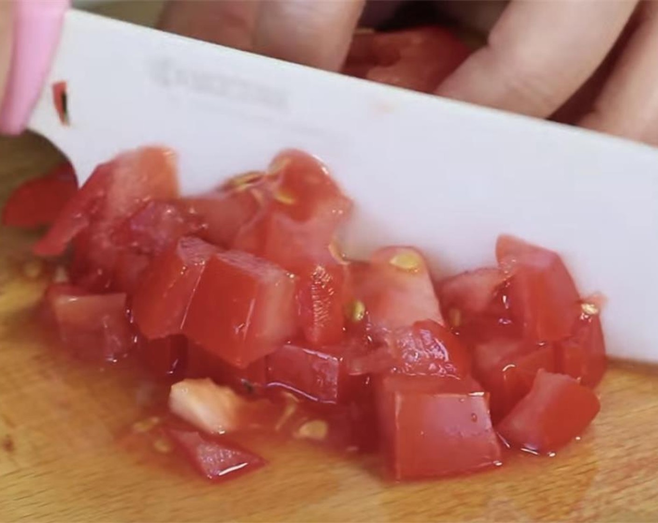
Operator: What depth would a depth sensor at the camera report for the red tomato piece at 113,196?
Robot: 12.1 in
